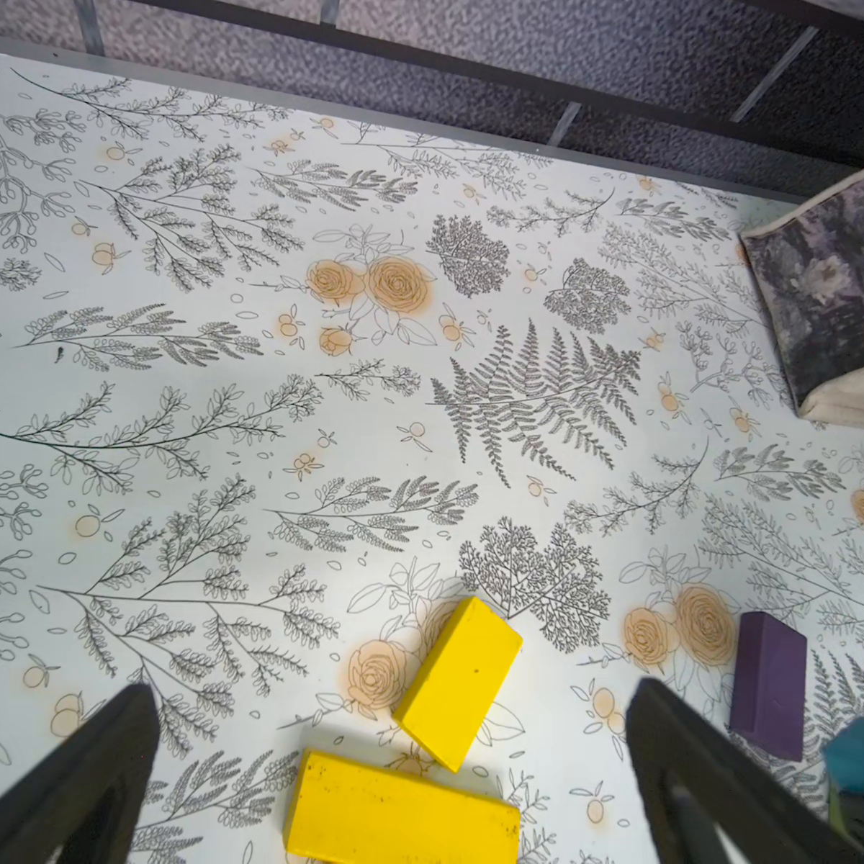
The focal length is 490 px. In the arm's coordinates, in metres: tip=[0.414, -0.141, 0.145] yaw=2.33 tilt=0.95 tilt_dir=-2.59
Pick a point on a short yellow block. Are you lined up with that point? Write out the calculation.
Short yellow block: at (443, 709)
Where the gripper would land if it went straight down: (304, 691)
Error right in the picture ≈ 0.057 m
Error up in the picture ≈ -0.006 m
Picture right, in the arm's axes = (cos(yaw), sin(yaw)) = (cos(2.33), sin(2.33)) = (-0.688, 0.725)
Picture up, in the arm's axes = (-sin(yaw), cos(yaw)) = (-0.725, -0.688)
Move = error right · picture right + error up · picture up = 0.057 · (-0.688, 0.725) + (-0.006) · (-0.725, -0.688) = (-0.035, 0.045) m
New position = tip + move = (0.414, -0.141) + (-0.035, 0.045) = (0.379, -0.096) m
Length of the move = √((-0.035)² + 0.045²) = 0.057 m
Lined up (within 0.02 m)? 0.057 ≥ 0.02, so no
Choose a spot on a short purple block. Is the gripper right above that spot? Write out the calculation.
Short purple block: at (769, 676)
Where the gripper would land if it went straight down: (304, 691)
Error right in the picture ≈ 0.238 m
Error up in the picture ≈ 0.004 m
Picture right, in the arm's axes = (cos(yaw), sin(yaw)) = (cos(2.33), sin(2.33)) = (-0.688, 0.725)
Picture up, in the arm's axes = (-sin(yaw), cos(yaw)) = (-0.725, -0.688)
Move = error right · picture right + error up · picture up = 0.238 · (-0.688, 0.725) + 0.004 · (-0.725, -0.688) = (-0.167, 0.170) m
New position = tip + move = (0.414, -0.141) + (-0.167, 0.170) = (0.247, 0.029) m
Length of the move = √((-0.167)² + 0.170²) = 0.238 m
Lined up (within 0.02 m)? 0.238 ≥ 0.02, so no
